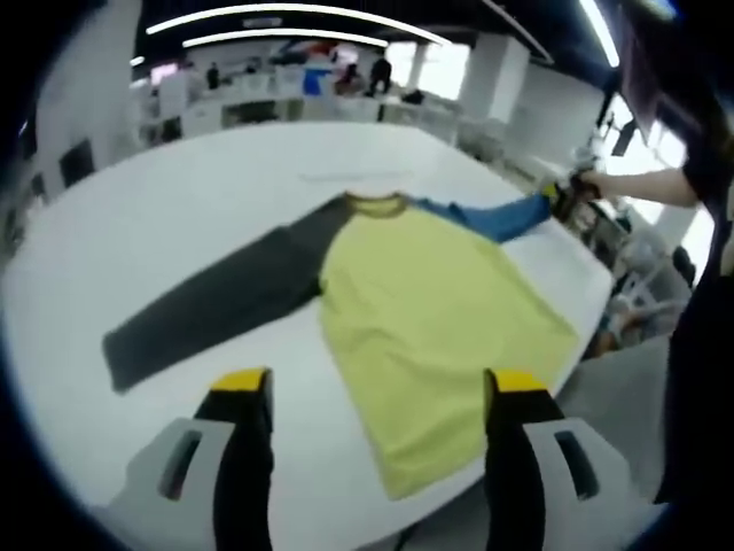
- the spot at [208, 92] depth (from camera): 283cm
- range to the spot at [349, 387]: 21cm
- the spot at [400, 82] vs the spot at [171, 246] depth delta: 432cm
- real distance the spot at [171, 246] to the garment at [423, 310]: 39cm
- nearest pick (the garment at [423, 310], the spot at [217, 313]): the spot at [217, 313]
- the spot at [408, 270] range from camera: 34cm
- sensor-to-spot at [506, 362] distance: 26cm
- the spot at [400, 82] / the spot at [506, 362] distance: 633cm
